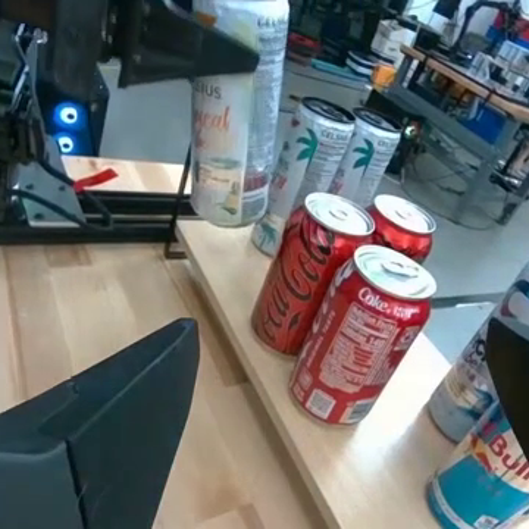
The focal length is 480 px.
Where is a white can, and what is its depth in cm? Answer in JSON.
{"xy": [234, 102], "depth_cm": 29.7}
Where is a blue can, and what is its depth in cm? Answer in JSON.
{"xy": [482, 491], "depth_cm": 28.5}
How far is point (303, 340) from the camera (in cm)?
36.8
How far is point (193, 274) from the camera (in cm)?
50.4
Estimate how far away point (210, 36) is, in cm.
26.0
